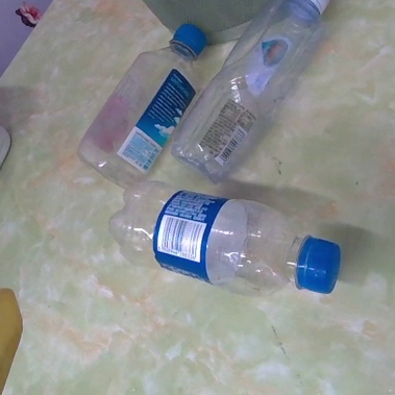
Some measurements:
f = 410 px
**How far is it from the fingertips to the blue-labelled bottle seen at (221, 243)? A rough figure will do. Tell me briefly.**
Roughly 6 inches.

